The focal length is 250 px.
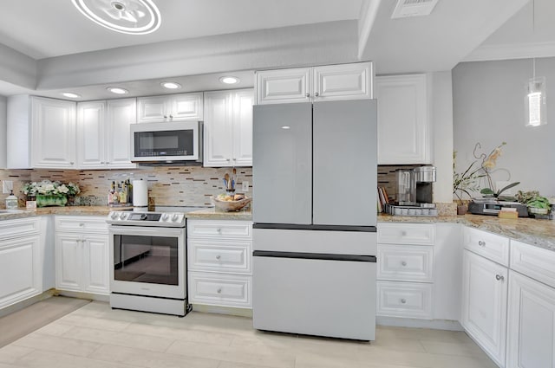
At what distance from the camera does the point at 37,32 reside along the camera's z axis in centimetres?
215

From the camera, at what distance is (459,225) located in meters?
2.03

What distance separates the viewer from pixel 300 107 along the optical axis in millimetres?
1942

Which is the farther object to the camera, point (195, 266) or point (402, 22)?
point (195, 266)

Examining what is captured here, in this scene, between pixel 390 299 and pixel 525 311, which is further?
pixel 390 299

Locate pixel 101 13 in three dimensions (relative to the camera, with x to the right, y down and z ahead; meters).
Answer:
(-1.16, -1.12, 1.67)

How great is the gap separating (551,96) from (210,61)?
3.22 m

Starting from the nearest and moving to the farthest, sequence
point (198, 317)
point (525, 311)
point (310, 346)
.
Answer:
point (525, 311), point (310, 346), point (198, 317)

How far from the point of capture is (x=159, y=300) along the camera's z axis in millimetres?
2340

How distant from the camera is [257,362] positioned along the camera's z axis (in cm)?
171

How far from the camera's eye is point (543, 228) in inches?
59.6

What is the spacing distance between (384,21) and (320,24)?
0.63 m

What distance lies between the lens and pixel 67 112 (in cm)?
293

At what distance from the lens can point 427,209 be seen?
2109mm

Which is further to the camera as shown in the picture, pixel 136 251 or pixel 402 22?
pixel 136 251

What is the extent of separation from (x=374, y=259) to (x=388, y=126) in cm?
117

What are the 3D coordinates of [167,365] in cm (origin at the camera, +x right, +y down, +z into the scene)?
(-73, 121, 168)

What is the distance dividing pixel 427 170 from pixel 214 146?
1983 millimetres

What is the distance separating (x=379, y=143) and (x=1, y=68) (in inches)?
139

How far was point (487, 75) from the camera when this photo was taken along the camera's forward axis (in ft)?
8.29

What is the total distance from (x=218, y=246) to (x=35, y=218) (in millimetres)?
1911

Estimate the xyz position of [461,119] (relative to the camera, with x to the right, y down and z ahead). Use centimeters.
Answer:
(186, -65, 256)

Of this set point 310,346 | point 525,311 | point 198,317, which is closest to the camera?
point 525,311
